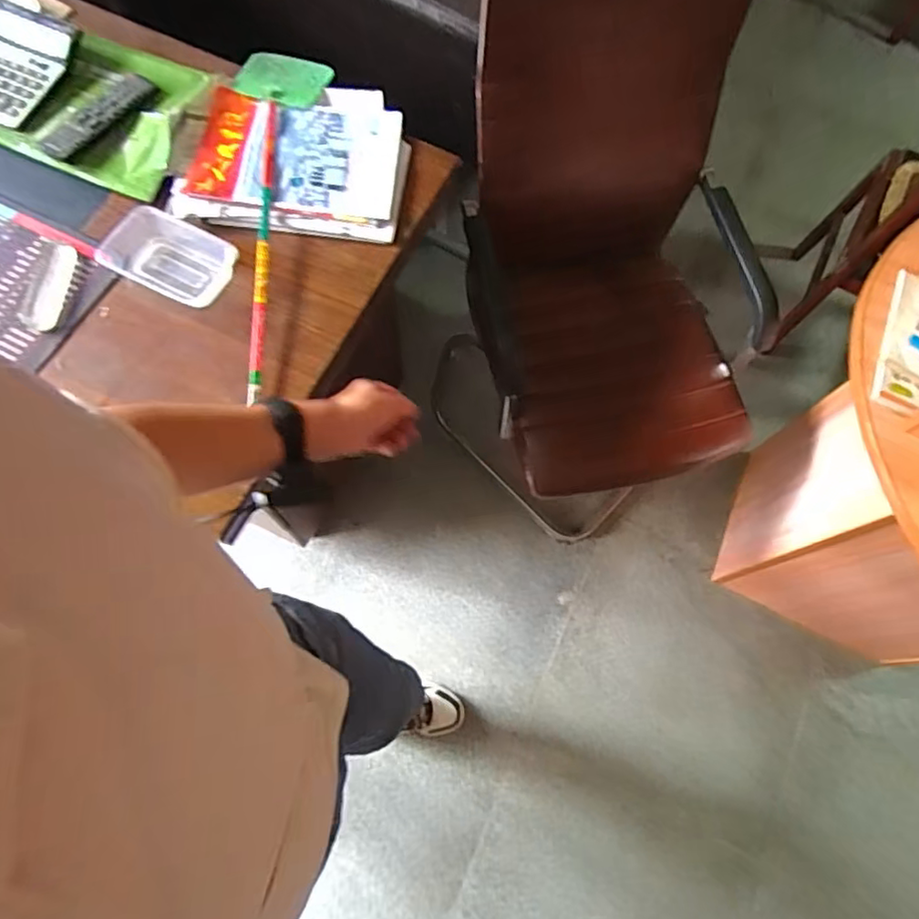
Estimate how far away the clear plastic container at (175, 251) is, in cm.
86.3
